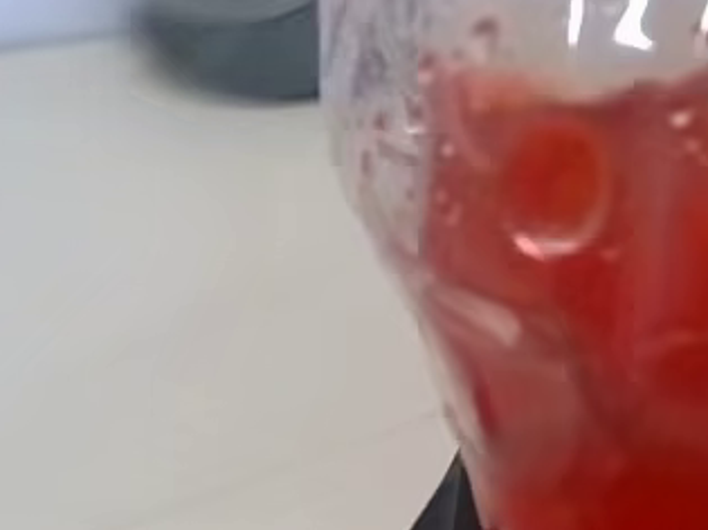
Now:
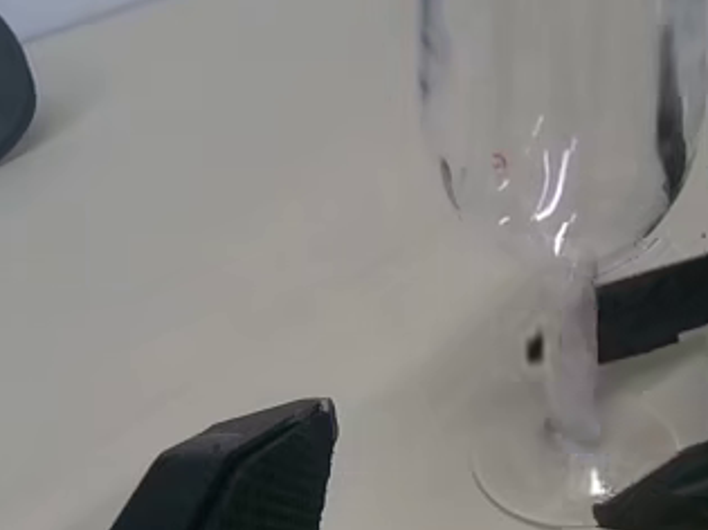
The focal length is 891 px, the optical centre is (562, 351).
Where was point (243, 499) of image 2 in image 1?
on the gripper
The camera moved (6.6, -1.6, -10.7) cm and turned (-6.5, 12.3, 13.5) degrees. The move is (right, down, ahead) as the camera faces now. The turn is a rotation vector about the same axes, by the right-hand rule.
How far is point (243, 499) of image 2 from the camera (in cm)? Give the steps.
Same point in image 1: it moves with the camera, so can't triangulate
Estimated depth ≈ 7.5 cm
